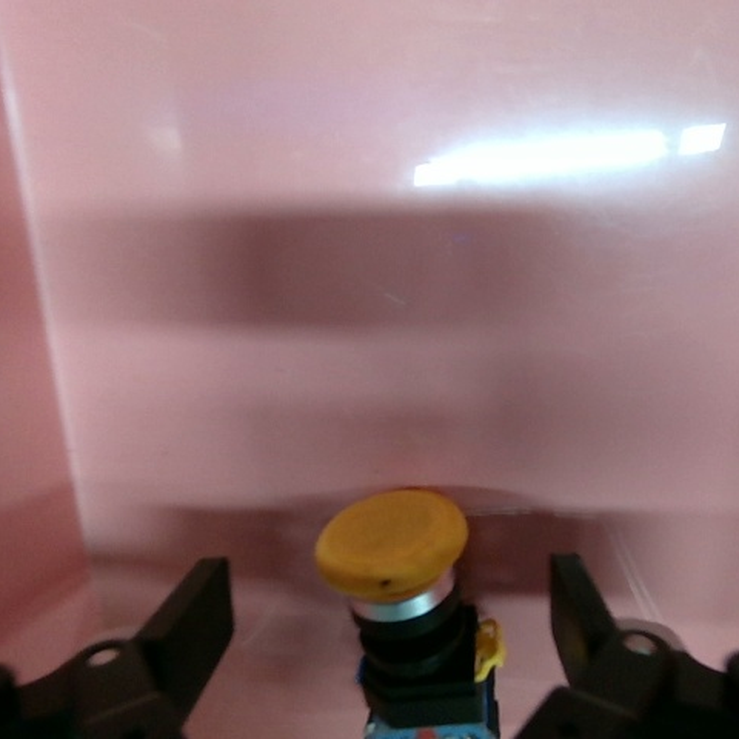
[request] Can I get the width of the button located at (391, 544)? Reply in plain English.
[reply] The button located at (391, 544): about 40 millimeters.
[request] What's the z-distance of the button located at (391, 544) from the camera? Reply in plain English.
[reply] I'd estimate 151 millimeters.
